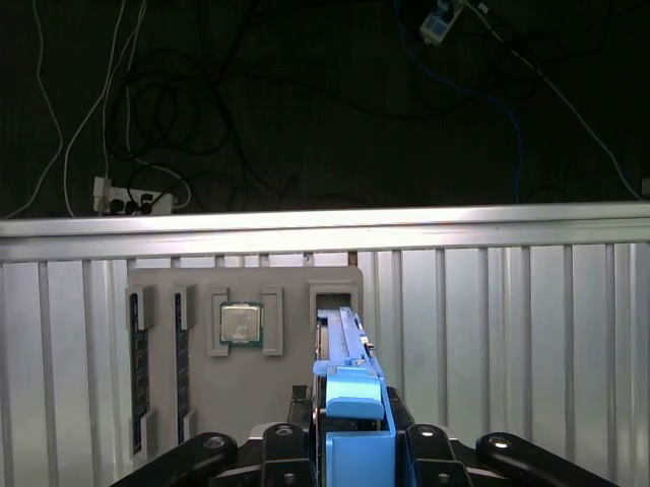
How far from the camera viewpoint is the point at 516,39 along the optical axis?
1.188 meters

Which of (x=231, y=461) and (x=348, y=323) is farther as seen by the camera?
(x=348, y=323)

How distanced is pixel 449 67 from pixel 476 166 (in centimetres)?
30.8

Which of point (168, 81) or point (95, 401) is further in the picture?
point (168, 81)

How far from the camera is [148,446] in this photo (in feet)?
1.106

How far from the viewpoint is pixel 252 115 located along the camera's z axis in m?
1.183

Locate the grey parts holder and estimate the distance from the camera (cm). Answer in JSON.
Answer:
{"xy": [288, 374], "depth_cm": 35.7}

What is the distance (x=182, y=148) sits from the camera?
1186 millimetres

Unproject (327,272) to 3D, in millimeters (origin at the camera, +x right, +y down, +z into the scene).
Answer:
(2, 21, 356)

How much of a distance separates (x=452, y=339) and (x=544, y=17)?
1.248 meters

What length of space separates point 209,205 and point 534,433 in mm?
1023

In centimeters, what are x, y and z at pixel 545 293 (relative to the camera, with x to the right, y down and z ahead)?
(20.5, 4.2, 37.0)

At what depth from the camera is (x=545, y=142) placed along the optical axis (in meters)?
1.210

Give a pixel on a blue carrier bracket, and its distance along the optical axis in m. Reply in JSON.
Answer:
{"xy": [354, 412], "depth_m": 0.125}

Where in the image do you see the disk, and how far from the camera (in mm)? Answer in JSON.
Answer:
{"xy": [344, 350], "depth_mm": 180}

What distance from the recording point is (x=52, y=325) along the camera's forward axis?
36.0 cm

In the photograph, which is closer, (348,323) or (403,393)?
(348,323)

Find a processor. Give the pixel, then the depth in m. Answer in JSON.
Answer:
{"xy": [241, 325], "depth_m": 0.343}

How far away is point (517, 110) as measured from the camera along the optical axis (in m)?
1.203

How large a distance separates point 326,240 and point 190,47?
107.8 centimetres

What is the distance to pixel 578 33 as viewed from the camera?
1194 millimetres
